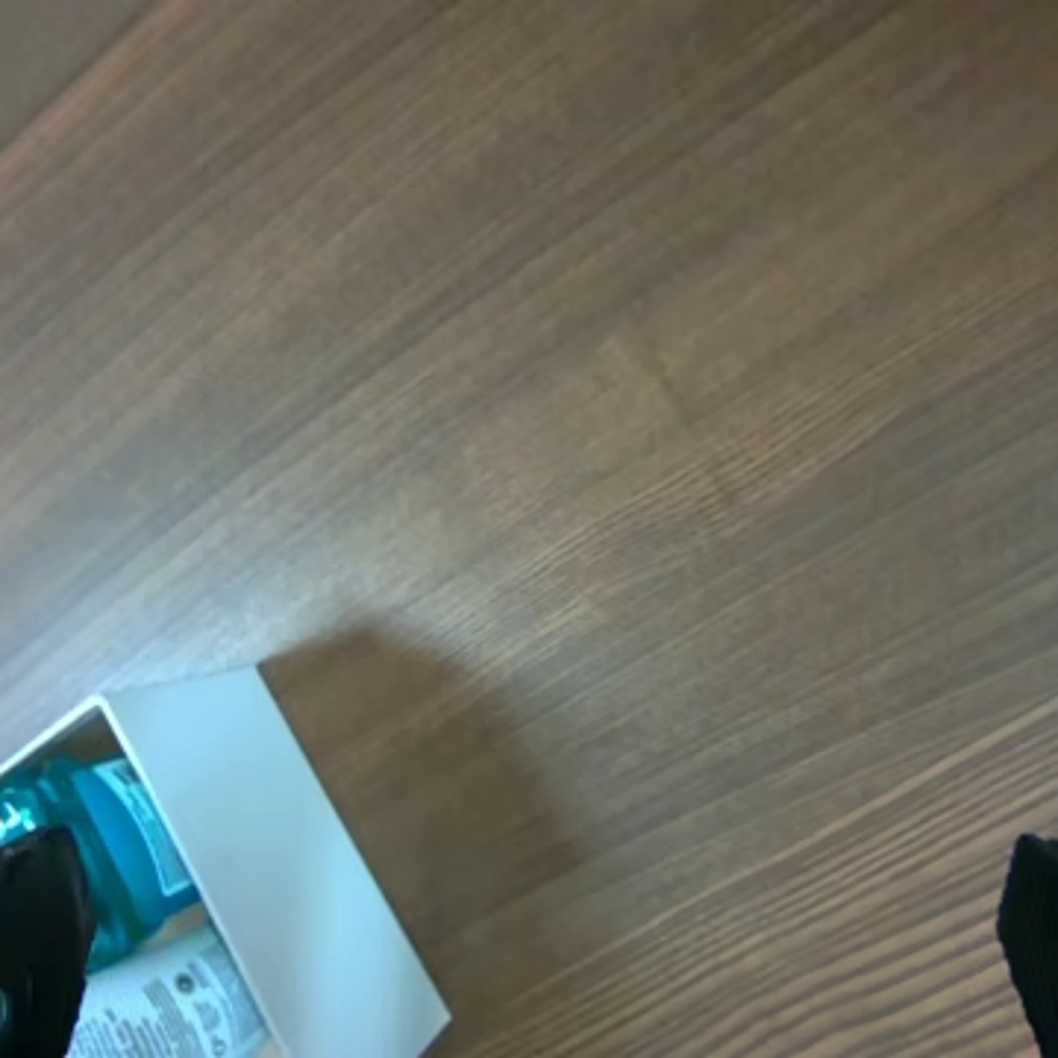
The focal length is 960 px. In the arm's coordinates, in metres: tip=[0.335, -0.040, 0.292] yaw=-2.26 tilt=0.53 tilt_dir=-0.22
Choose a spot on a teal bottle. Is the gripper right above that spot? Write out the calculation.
Teal bottle: at (72, 794)
Where the gripper would land: (763, 640)
Error right in the image: about -0.241 m
Error up in the image: about -0.056 m
Image right, in the arm's axes = (cos(yaw), sin(yaw)) = (cos(-2.26), sin(-2.26)) = (-0.636, -0.772)
Image up, in the arm's axes = (-sin(yaw), cos(yaw)) = (0.772, -0.636)
Move = error right * image right + error up * image up = -0.241 * (-0.636, -0.772) + (-0.056) * (0.772, -0.636) = (0.110, 0.222) m
Target = tip + move = (0.335, -0.040) + (0.110, 0.222) = (0.445, 0.182) m
Length of the move = sqrt(0.110^2 + 0.222^2) = 0.248 m
Lined up (within 0.02 m)? 0.248 >= 0.02, so no
